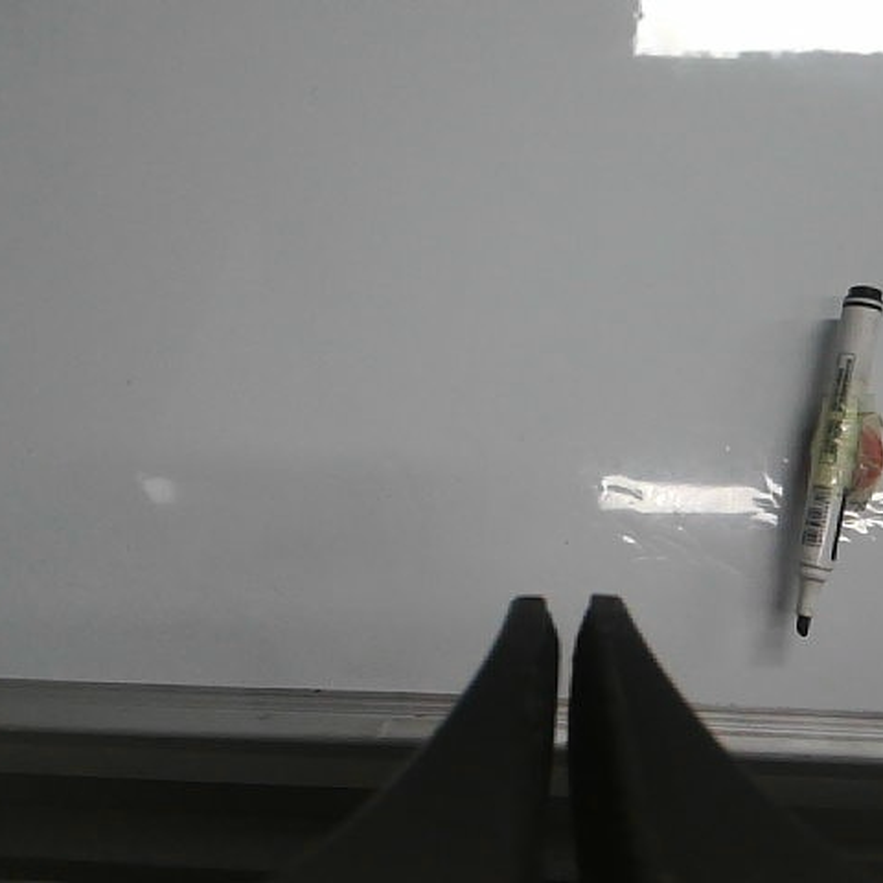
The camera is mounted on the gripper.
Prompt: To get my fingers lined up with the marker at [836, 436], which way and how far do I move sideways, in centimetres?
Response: Right by 10.4 centimetres.

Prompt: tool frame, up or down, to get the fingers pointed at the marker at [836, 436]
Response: Down.

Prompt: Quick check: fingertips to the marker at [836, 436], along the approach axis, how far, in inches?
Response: 8.6 inches.

